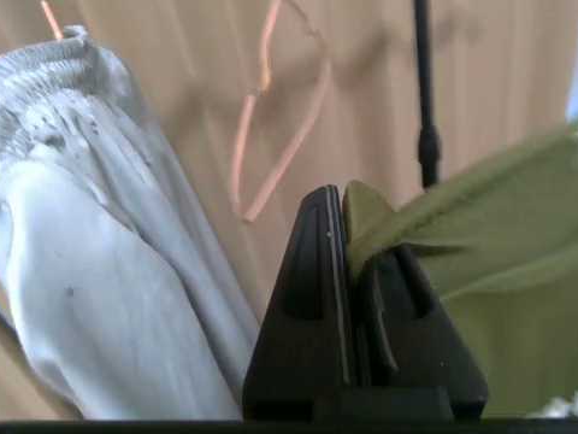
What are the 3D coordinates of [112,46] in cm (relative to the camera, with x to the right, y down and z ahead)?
(-23.5, -22.8, 53.7)

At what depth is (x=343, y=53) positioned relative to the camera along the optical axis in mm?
677

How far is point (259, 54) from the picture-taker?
61.8cm

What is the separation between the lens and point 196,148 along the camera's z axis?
2.017ft

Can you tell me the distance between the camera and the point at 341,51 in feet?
2.213

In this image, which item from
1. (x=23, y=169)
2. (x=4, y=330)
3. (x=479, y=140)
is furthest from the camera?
(x=479, y=140)

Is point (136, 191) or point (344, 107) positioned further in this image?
point (344, 107)

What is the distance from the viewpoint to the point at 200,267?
1.044ft

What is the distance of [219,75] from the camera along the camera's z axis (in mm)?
598

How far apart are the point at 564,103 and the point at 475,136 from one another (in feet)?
1.080

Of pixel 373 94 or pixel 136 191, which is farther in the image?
pixel 373 94

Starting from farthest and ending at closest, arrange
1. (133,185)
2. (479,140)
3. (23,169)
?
(479,140)
(133,185)
(23,169)

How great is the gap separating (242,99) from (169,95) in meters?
0.115

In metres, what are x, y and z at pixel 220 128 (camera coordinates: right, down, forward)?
(-0.106, -0.140, 0.623)

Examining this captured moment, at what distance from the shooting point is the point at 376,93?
2.385 feet

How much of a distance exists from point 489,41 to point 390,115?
28.6 cm

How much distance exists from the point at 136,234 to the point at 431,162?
0.401 metres

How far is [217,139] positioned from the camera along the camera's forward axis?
62.5 centimetres

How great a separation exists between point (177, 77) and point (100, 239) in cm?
41.0

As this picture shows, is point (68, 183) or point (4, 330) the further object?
point (4, 330)

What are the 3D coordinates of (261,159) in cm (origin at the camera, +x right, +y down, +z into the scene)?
(-4.6, -10.0, 68.3)

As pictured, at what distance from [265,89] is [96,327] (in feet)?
1.670

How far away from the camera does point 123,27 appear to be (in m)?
0.527
